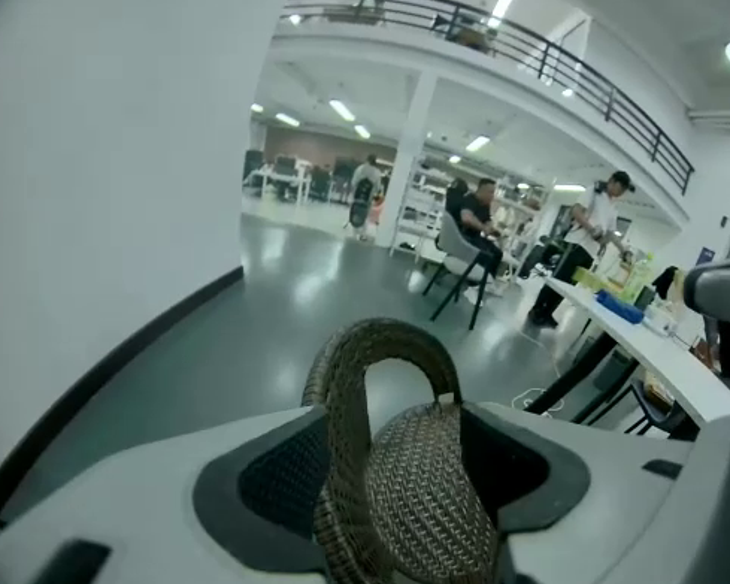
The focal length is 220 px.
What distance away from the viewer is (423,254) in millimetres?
3117

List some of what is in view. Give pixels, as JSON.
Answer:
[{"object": "railed mezzanine", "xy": [548, 53]}]

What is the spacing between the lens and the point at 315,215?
4146 mm

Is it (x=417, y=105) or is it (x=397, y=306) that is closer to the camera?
(x=397, y=306)

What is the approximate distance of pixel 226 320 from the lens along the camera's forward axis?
116.6cm

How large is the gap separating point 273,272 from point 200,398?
1168 mm

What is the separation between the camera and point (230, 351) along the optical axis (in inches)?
39.28

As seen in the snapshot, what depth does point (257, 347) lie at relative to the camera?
1.066m

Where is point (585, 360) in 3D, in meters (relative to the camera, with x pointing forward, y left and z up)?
(0.492, -0.680, -0.218)

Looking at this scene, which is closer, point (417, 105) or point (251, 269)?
point (251, 269)

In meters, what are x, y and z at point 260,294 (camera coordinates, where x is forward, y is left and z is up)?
(1.457, 0.701, -0.019)

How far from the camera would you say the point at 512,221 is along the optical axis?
291.4 centimetres

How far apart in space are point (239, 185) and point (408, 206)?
2238mm

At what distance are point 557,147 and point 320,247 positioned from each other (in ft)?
12.739

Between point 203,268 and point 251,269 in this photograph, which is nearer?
point 203,268

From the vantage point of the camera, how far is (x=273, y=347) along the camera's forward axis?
1.096 m

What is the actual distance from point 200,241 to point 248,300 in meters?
0.459

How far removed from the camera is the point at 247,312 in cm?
126.5
